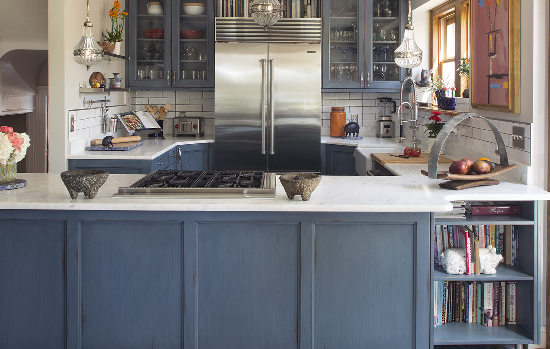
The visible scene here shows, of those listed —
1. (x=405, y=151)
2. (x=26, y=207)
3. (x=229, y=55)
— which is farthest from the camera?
(x=229, y=55)

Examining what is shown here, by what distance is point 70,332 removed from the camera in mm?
2377

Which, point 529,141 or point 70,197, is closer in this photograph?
point 70,197

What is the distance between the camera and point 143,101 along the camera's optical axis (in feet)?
19.8

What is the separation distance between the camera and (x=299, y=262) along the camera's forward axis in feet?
7.98

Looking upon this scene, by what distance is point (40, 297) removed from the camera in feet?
7.77

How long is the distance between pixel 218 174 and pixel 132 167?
1417 mm

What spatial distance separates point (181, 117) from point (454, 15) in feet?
9.19

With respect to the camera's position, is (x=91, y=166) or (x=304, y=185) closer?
(x=304, y=185)

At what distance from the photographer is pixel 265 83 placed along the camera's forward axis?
17.6 ft

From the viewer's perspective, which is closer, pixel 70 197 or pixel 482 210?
pixel 70 197

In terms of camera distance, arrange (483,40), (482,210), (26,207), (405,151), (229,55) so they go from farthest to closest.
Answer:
(229,55)
(405,151)
(483,40)
(482,210)
(26,207)

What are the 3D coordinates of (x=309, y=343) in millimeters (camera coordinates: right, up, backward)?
(151, -759, -2462)

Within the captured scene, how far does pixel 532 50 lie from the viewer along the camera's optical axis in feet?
9.88

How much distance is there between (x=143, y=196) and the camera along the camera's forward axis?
243 cm

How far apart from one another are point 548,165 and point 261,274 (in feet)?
5.43

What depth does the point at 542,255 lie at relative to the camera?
2.99 meters

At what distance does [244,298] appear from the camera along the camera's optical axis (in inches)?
95.9

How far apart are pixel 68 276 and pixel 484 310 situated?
7.03ft

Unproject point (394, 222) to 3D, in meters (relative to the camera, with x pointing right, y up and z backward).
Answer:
(0.52, -0.21, -2.45)

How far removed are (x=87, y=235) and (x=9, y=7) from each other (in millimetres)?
3243

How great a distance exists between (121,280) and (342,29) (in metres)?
3.99

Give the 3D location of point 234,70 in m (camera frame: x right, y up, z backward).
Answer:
(-0.40, 1.03, -5.35)
